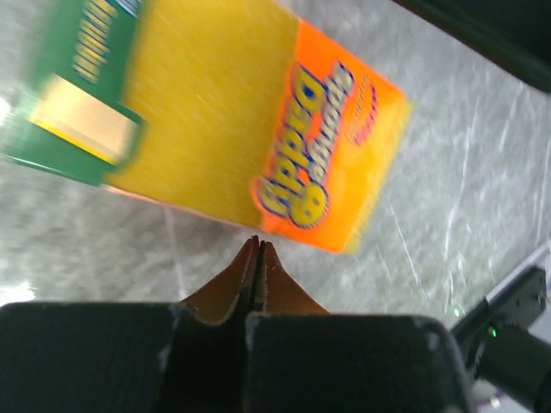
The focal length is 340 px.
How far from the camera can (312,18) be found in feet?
0.585

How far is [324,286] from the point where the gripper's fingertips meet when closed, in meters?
0.096

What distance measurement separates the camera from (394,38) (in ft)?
0.674

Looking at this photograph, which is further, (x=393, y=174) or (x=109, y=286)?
(x=393, y=174)

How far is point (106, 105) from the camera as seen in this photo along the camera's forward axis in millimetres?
89

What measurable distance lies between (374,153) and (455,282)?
22.6cm

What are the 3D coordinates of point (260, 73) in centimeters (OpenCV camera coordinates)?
(-0.4, -4.3, 10.6)

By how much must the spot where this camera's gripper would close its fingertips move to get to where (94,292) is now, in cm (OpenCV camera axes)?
(-8.2, 2.3, 1.3)

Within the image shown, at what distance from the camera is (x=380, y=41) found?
7.92 inches

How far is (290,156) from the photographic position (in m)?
0.117

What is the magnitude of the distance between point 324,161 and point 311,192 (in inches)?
0.48

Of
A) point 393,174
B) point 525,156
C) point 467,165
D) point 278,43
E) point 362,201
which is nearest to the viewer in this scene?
point 278,43

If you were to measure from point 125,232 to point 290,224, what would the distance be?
0.087m

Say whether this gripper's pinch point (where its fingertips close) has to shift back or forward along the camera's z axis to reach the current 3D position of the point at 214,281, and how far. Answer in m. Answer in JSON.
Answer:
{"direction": "back", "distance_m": 0.054}

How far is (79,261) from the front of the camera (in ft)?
0.512

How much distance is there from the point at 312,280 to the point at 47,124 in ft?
0.574

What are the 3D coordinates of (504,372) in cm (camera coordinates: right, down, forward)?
(20.9, 14.8, 30.1)

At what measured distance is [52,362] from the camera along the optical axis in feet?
0.099

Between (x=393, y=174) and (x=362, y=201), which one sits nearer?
(x=362, y=201)

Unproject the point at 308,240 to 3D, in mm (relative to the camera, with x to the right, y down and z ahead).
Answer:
(13, 12, 130)

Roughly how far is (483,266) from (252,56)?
1.023 feet

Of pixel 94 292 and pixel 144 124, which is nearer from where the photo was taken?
pixel 144 124

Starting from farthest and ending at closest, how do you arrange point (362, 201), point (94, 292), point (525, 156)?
point (525, 156), point (94, 292), point (362, 201)

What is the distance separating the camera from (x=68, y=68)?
0.273 ft

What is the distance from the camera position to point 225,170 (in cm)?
10.7

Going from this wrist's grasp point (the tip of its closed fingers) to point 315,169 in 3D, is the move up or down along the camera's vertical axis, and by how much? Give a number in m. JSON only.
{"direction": "up", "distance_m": 0.032}

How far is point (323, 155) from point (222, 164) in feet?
0.126
